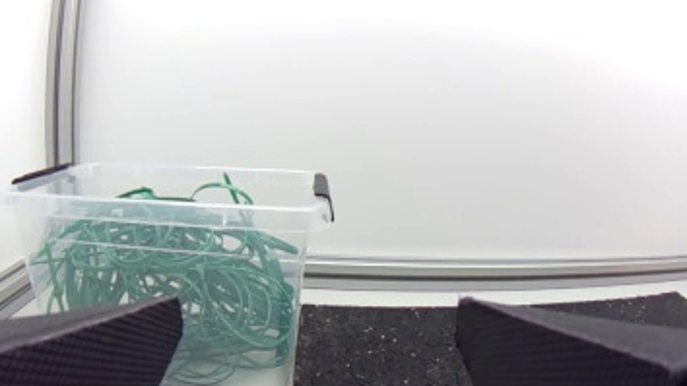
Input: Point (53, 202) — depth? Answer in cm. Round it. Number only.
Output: 28
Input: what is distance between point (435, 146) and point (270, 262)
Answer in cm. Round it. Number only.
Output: 38
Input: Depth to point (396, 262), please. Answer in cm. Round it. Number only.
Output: 62
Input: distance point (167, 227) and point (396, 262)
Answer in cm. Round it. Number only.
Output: 39
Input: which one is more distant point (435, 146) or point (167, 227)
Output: point (435, 146)
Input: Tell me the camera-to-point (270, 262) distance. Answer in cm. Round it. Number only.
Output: 31
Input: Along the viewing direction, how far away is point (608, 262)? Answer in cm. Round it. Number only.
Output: 65
